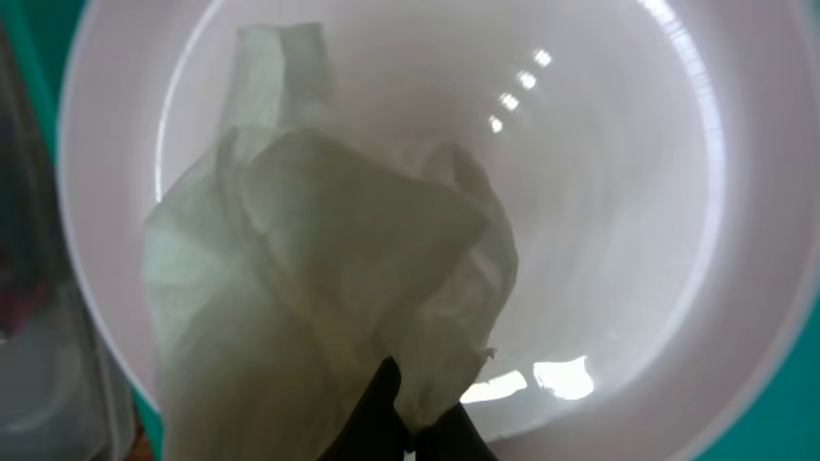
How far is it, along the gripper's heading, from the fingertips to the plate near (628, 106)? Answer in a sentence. For the fingertips to be even with the plate near (628, 106), the arm must advance 37 mm.
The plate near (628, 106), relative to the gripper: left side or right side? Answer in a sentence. The side of the gripper that the plate near (628, 106) is on is the right.
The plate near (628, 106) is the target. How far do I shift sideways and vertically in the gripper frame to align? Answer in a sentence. It's 56 mm right and 55 mm up in the gripper's frame.
